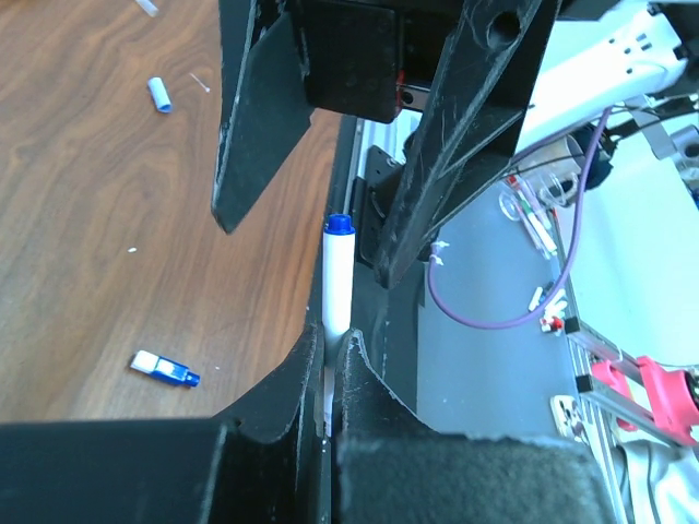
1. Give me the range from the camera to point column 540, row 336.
71.4 cm.
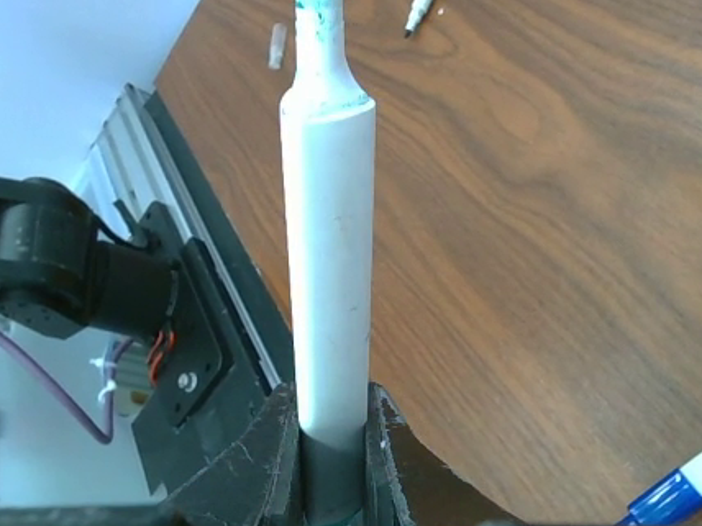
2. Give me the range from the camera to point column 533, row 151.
30.5 cm.
